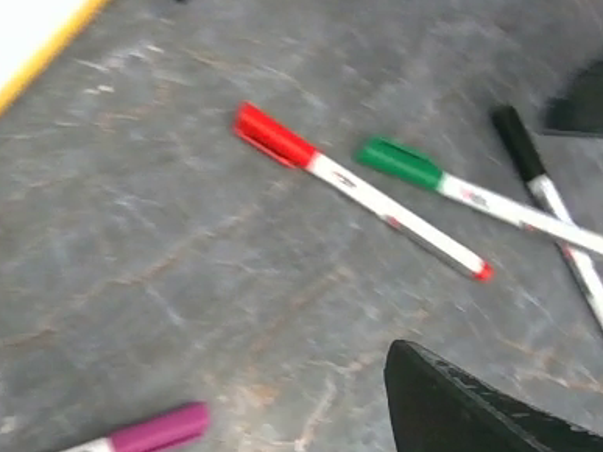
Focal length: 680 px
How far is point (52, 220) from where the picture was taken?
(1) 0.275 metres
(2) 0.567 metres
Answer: 1
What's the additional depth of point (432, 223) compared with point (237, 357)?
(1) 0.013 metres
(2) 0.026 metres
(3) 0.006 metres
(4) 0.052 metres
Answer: 4
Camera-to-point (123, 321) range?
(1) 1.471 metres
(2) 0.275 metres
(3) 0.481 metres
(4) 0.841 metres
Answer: 2
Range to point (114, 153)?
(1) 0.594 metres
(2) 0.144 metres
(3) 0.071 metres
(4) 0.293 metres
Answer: 4
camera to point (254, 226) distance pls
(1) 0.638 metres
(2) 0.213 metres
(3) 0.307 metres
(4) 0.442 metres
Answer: 3
